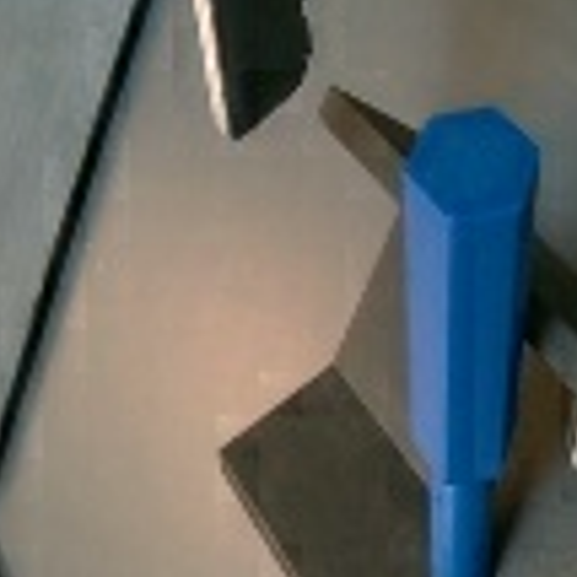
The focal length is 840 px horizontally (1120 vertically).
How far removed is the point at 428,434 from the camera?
166mm

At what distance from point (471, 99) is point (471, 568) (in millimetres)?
98

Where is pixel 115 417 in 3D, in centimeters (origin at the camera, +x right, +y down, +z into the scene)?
(-6.7, 3.9, 33.7)

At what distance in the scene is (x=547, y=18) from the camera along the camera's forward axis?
0.721ft

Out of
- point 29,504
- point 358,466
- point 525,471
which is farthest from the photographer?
point 29,504

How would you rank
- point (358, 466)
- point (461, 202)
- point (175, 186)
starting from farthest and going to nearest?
point (175, 186), point (358, 466), point (461, 202)

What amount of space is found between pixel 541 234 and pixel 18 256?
233 millimetres

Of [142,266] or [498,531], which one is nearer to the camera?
[498,531]

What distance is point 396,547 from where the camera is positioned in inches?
8.40

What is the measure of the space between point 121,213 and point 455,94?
157 mm

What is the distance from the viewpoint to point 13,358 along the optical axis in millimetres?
378

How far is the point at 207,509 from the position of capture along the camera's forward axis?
0.295m

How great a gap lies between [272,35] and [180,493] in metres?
0.171

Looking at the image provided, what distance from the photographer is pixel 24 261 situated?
36.7 cm

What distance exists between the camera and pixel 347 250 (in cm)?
26.0

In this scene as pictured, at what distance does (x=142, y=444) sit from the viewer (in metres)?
0.323

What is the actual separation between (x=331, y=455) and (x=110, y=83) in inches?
6.91

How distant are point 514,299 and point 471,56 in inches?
4.19

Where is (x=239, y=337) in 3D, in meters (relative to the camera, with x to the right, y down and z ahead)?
(-0.016, 0.013, 0.291)

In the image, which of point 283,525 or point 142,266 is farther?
point 142,266

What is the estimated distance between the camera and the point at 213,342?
0.301 m

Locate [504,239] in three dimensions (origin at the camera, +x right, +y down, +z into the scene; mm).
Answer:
(35, -6, 133)

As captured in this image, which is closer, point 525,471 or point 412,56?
point 525,471
